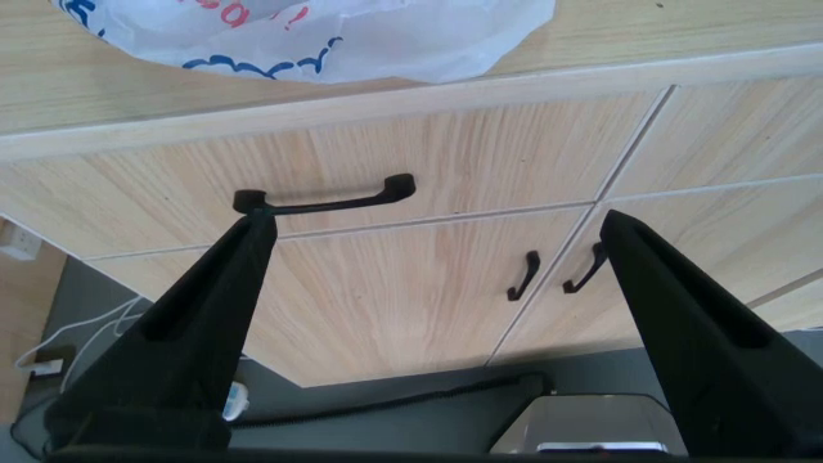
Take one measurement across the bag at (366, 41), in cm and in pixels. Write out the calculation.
Real span ~ 18.1 cm
Edge pixels: (107, 41), (520, 41)
Span in pixels = 520 - 107 = 413 px
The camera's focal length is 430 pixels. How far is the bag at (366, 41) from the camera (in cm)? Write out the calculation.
Distance = focal length * real span / span in pixels = 430 * 18.1 / 413 = 18.8 cm
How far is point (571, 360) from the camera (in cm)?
104.0
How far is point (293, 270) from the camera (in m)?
0.422
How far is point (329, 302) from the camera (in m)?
0.516
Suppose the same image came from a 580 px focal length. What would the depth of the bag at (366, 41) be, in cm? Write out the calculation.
Distance = focal length * real span / span in pixels = 580 * 18.1 / 413 = 25.4 cm
